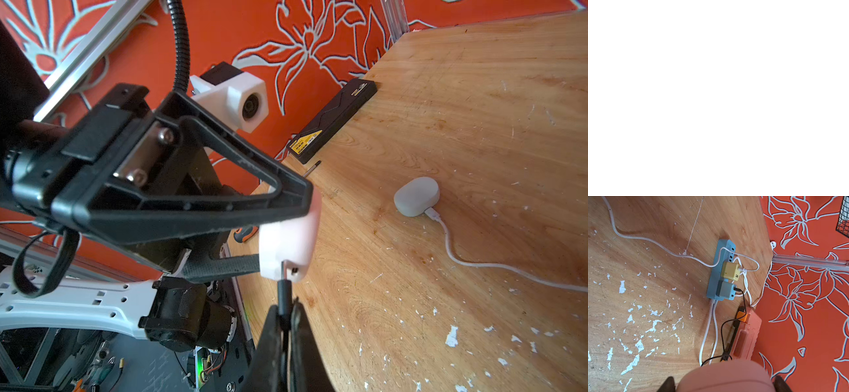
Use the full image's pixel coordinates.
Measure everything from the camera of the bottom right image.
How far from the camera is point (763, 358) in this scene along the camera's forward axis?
0.77 m

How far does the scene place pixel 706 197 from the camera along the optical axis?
357mm

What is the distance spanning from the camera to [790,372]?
2.264 ft

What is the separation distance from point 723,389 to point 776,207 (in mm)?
711

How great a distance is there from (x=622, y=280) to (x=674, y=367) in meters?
0.24

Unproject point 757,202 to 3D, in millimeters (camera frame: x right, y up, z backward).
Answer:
(146, 321, -569)

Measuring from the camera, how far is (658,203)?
0.886ft

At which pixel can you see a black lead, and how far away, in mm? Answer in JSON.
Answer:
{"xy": [722, 331], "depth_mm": 543}

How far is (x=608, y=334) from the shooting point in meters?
0.24

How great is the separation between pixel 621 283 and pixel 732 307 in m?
0.39

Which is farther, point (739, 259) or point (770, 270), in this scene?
point (770, 270)

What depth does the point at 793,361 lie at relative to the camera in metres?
0.70

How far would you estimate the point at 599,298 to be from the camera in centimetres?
22.4

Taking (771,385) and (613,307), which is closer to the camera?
(771,385)

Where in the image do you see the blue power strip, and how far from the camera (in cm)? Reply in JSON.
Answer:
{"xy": [718, 270], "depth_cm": 41.1}

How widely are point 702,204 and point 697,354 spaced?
0.38 metres

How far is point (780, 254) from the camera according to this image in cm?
88.5

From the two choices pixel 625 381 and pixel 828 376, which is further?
pixel 828 376

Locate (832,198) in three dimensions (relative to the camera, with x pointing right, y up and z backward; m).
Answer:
(0.388, 0.302, -0.505)
